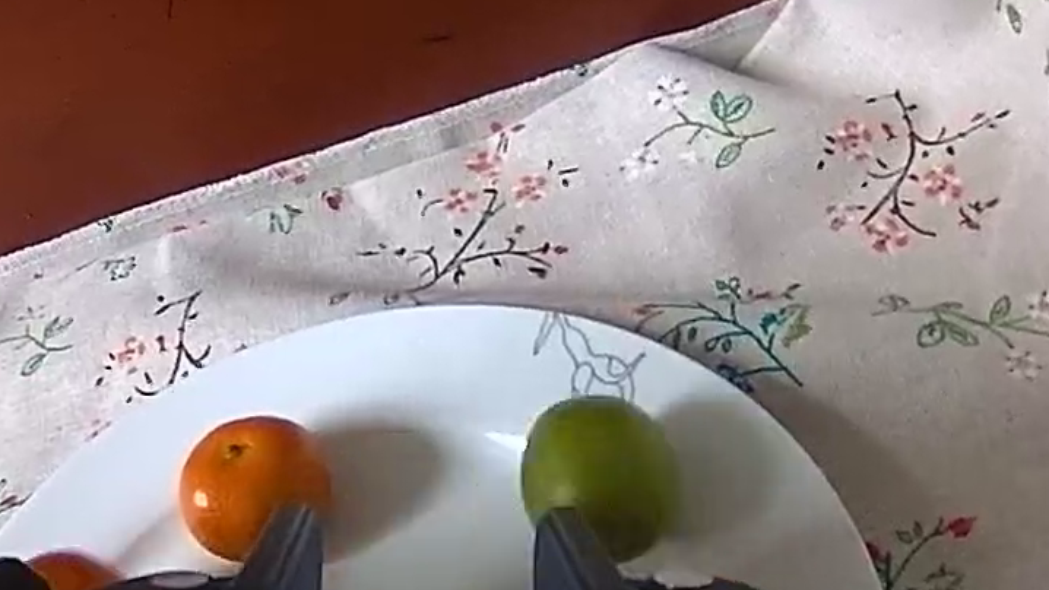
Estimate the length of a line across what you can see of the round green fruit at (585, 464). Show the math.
Real size: about 3.2 cm
Edges: (527, 437), (679, 508)
Apparent size = sqrt((679 - 527)^2 + (508 - 437)^2) = 168 px
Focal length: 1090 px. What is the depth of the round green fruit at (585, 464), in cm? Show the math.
Distance = focal length * real size / apparent size = 1090 * 3.2 / 168 = 20.8 cm
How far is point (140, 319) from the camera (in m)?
0.299
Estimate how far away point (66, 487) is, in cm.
25.6
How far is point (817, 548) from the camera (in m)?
0.184
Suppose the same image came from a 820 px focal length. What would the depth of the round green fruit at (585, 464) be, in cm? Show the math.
Distance = focal length * real size / apparent size = 820 * 3.2 / 168 = 15.6 cm
